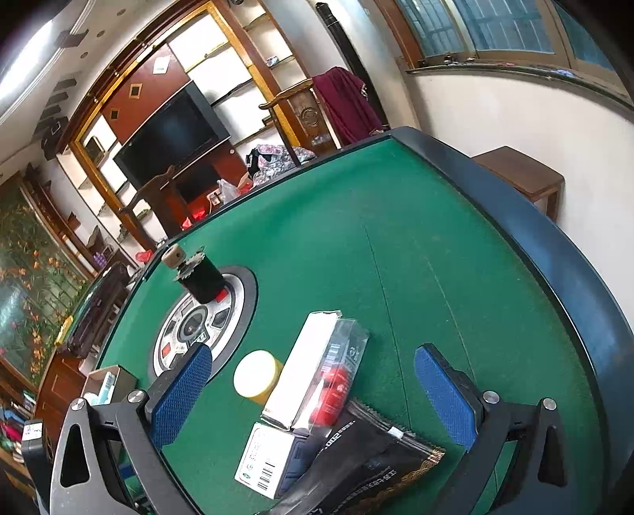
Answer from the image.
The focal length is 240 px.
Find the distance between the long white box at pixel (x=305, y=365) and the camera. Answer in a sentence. The scene depth at the long white box at pixel (x=305, y=365) is 16.5 cm.
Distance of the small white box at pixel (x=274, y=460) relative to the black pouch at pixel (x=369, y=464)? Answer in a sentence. The vector from the black pouch at pixel (x=369, y=464) to the small white box at pixel (x=274, y=460) has a length of 5.9 cm.
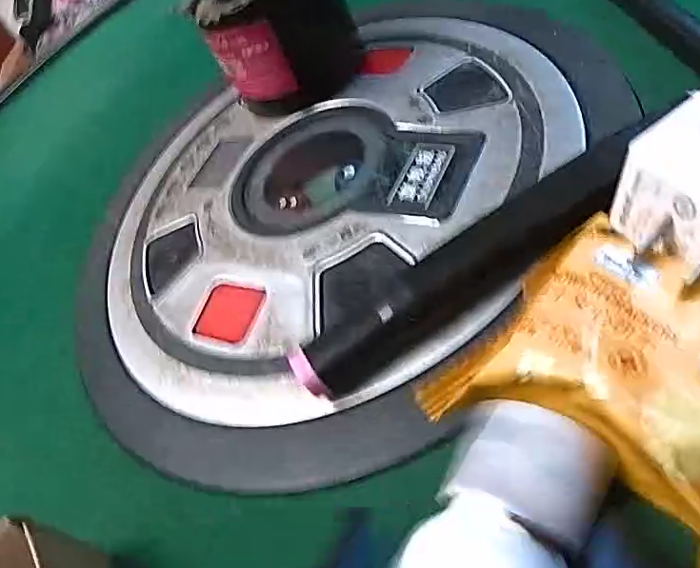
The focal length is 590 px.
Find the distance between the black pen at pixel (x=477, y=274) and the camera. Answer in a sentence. The scene depth at the black pen at pixel (x=477, y=274) is 14.4 cm.
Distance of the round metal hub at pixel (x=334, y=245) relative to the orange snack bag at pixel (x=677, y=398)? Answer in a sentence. The vector from the orange snack bag at pixel (x=677, y=398) to the round metal hub at pixel (x=334, y=245) has a length of 11.6 cm.
